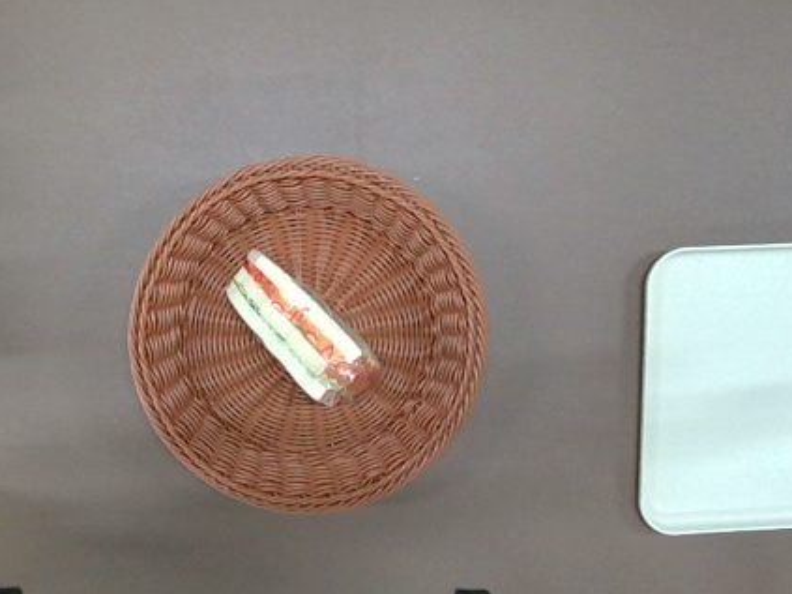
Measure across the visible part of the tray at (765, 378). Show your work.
Real size ≈ 25.5 cm
Edge pixels: (765, 244), (765, 529)
Size in the image = 529 - 244 = 285 px
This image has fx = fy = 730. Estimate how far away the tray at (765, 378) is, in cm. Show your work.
Depth = focal length · real size / size in the image = 730 · 25.5 / 285 = 65.3 cm
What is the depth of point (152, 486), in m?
0.64
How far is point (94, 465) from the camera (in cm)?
63.9
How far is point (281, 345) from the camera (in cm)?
55.7
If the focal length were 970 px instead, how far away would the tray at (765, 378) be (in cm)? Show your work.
Depth = focal length · real size / size in the image = 970 · 25.5 / 285 = 86.8 cm
